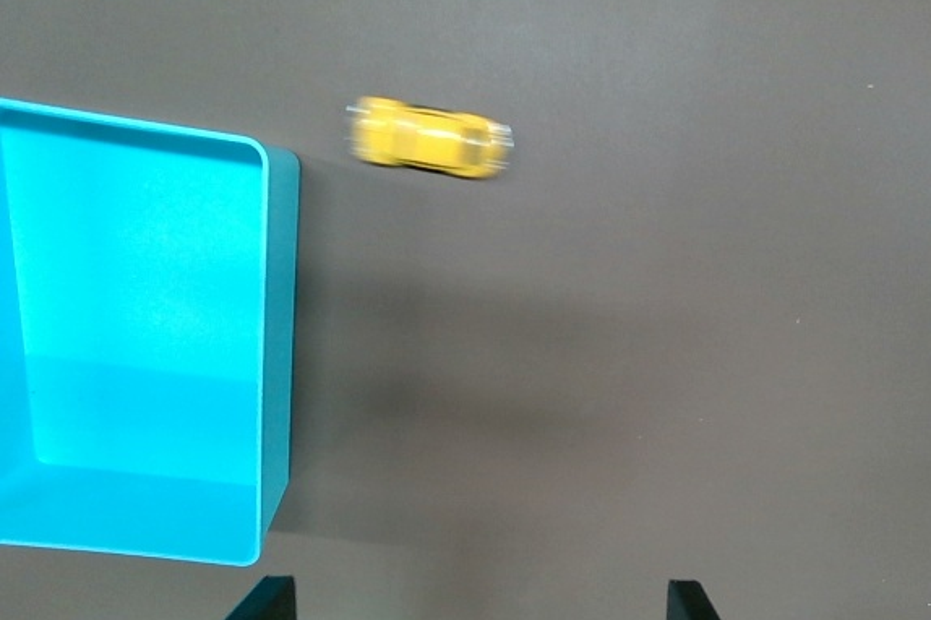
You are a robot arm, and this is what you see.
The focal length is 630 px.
The car has a width of five centimetres.
The maximum extent of the car is roughly twelve centimetres.
Along the camera's viewing axis, the car is forty-nine centimetres out.
